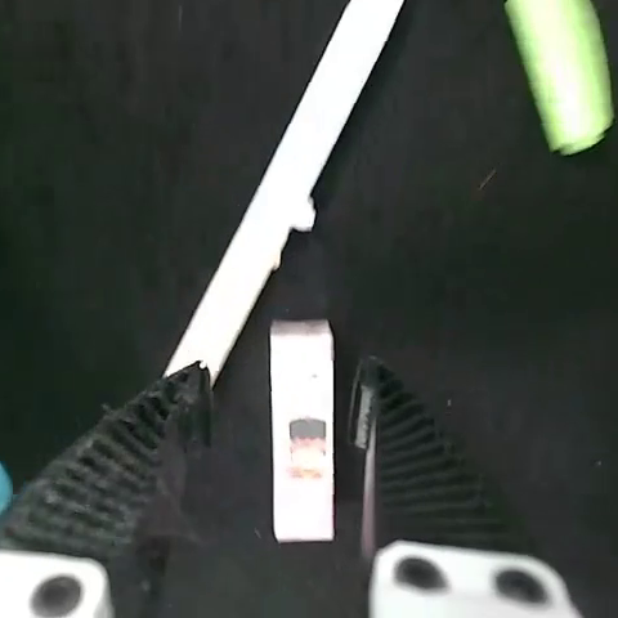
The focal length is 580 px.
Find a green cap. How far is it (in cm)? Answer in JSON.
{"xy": [559, 72], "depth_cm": 14.1}
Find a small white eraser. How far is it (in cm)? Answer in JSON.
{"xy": [300, 444], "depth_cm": 15.8}
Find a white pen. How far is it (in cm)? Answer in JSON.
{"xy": [274, 220], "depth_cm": 15.9}
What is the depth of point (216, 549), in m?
0.18
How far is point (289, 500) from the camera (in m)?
0.16
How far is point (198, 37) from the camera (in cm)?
15.2
